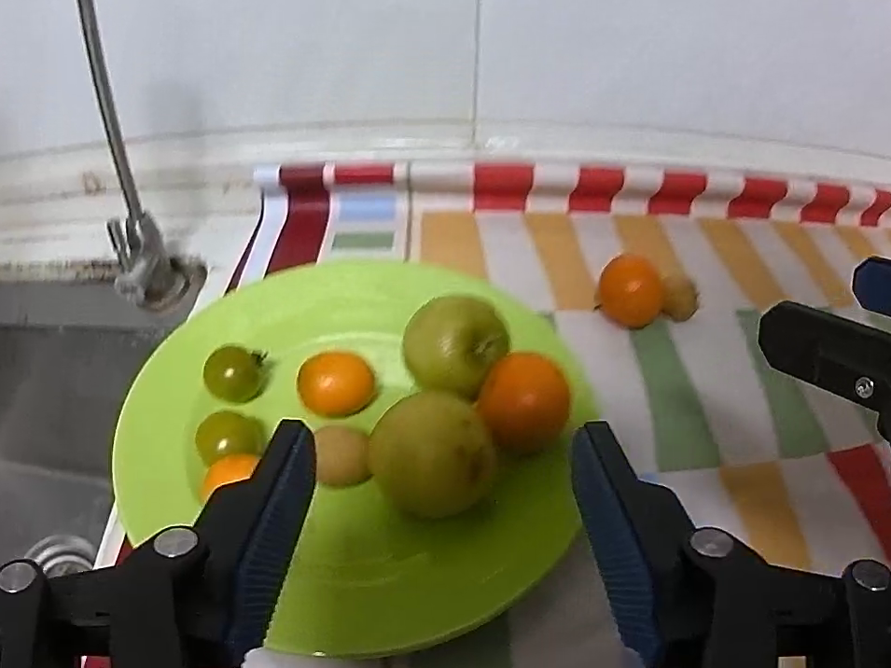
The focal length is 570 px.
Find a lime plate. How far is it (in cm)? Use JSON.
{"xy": [380, 581], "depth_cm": 19.5}
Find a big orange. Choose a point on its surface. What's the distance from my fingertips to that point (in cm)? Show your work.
Where the fingertips would meet: at (441, 435), depth ≈ 13.1 cm
Big orange: at (524, 396), depth ≈ 22.4 cm
Ahead = object depth - fingertip depth = 22.4 - 13.1 = 9.3 cm
Right of the fingertips ≈ 3.3 cm
Down from the fingertips ≈ 0.9 cm
Distance = √(ahead² + right² + down²) = √(9.3² + 3.3² + 0.9²) = 9.9 cm
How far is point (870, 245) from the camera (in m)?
0.397
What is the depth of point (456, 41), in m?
0.362
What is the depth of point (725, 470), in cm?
24.0
